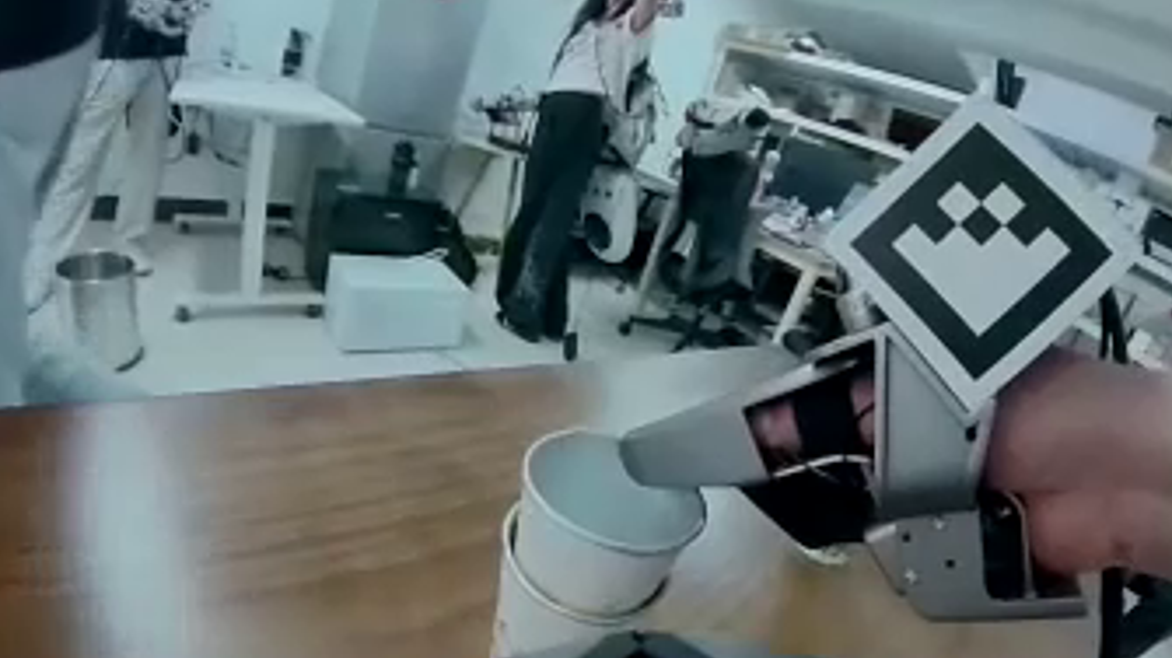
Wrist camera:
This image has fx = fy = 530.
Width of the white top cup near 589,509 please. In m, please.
About 0.060 m.

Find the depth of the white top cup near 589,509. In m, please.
The white top cup near 589,509 sits about 0.221 m away.

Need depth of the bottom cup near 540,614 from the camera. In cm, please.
I'd say 19.6 cm.

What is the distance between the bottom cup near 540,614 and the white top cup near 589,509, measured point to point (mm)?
That's roughly 48 mm.

